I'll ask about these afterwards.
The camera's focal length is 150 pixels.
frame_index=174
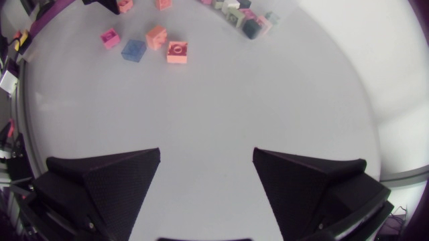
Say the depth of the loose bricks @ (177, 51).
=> 223 mm
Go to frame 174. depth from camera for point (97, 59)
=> 220 mm
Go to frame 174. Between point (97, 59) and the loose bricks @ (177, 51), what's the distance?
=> 161 mm
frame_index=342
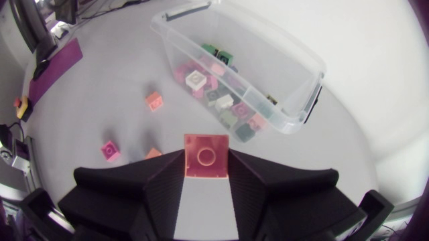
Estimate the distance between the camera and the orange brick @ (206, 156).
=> 101 mm
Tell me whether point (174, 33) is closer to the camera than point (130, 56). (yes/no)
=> yes
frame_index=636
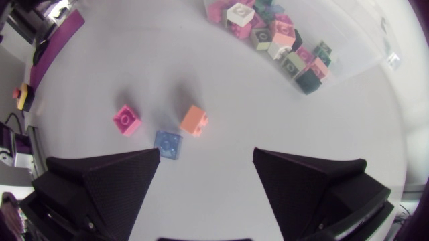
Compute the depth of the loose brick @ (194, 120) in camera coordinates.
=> 178 mm
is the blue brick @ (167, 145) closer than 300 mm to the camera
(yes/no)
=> yes
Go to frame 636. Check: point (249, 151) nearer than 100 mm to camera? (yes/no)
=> no
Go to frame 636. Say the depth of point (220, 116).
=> 210 mm
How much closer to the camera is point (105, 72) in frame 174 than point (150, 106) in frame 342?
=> 92 mm
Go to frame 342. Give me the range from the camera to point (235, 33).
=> 312 mm
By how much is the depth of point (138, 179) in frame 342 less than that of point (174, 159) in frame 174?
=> 154 mm
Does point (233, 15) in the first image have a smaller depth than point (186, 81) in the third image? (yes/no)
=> no
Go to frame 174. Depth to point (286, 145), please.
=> 229 mm
